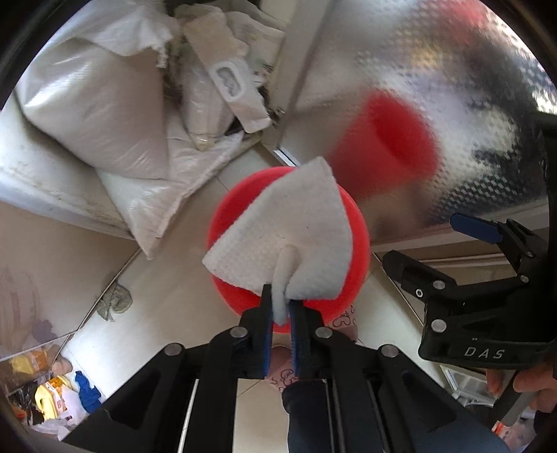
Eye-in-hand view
Give me the range from the camera to the point at 217,121. Answer: 342 millimetres
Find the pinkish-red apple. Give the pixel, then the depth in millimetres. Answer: I'd need a view that shows the pinkish-red apple, and this one doesn't.
Give me the depth of the white textured paper towel. Answer: 97 millimetres
